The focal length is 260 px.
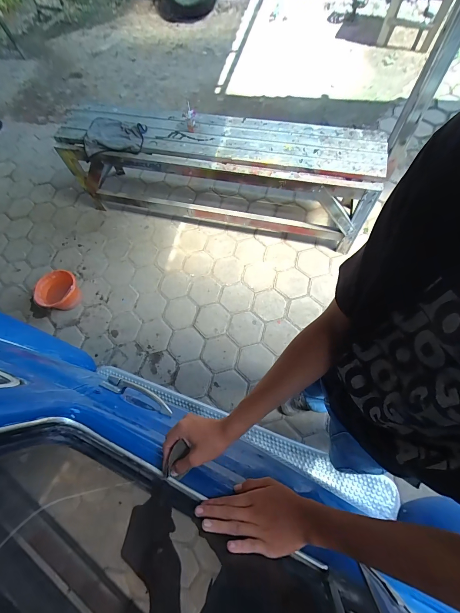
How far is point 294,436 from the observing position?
4.125ft

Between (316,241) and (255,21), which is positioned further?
(255,21)

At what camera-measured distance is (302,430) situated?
1.262 metres

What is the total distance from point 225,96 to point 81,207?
1.496 m

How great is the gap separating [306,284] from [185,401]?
949 mm

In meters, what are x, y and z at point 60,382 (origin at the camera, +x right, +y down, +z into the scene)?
(-0.374, 0.167, 0.580)

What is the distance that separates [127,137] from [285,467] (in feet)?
5.785

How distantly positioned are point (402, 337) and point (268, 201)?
5.653 ft

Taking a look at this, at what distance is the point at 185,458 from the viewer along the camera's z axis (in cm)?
43.0

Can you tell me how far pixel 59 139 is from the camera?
151.4 centimetres

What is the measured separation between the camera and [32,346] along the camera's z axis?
96.1 cm

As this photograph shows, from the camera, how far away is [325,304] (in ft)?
4.978

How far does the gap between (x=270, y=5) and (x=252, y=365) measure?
97.72 inches

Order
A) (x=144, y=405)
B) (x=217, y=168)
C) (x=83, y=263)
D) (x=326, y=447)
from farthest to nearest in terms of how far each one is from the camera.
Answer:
(x=83, y=263) → (x=217, y=168) → (x=326, y=447) → (x=144, y=405)

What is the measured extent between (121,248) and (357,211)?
1454 millimetres

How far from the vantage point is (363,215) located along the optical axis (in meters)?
1.325

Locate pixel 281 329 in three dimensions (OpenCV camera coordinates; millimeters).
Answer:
(291, 128, 1473)

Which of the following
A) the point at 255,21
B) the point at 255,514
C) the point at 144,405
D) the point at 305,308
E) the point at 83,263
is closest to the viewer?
the point at 255,514

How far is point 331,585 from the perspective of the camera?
37.0 cm

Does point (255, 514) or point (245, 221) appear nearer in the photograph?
point (255, 514)

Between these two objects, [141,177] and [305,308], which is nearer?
[305,308]

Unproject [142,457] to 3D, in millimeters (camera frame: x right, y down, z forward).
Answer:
(-155, 268, 467)

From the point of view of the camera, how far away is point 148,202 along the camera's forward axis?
5.679 ft
